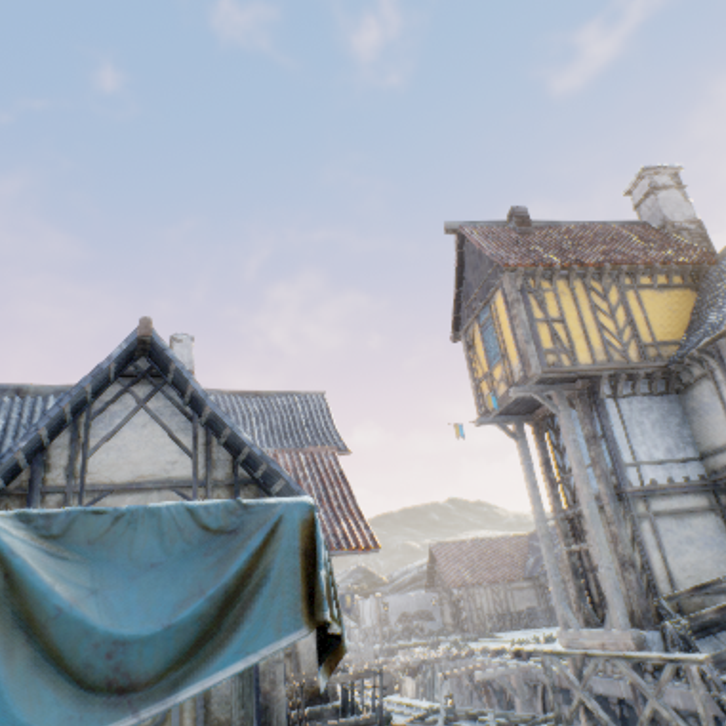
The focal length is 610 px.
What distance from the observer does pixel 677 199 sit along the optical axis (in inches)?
813

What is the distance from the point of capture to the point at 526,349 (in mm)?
15996

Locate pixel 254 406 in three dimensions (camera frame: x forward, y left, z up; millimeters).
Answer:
(22707, 4040, -1523)

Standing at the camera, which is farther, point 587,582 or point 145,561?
point 587,582

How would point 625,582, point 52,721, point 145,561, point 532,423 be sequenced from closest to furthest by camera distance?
1. point 52,721
2. point 145,561
3. point 625,582
4. point 532,423

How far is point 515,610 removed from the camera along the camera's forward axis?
42901 millimetres

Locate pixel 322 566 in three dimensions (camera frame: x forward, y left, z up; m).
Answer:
(5.74, 0.37, -1.82)

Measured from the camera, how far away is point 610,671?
15559mm

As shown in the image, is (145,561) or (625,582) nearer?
(145,561)

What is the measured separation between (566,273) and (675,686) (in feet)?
32.3

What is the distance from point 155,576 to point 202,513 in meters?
0.69

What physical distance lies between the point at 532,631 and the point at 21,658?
3763cm

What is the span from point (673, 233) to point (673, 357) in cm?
594

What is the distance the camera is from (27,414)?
10.8 m

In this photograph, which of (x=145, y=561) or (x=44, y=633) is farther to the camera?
(x=145, y=561)

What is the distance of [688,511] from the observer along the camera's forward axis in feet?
51.4

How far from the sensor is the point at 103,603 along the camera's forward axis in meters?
5.16

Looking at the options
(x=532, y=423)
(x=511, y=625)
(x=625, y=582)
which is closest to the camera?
(x=625, y=582)

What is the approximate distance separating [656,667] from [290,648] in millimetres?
7865

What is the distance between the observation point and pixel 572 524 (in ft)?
59.2

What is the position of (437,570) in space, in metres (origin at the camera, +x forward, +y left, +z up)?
(46.89, -5.41, -15.06)

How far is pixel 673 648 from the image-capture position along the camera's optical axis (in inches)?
529

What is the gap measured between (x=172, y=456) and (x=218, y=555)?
14.0ft
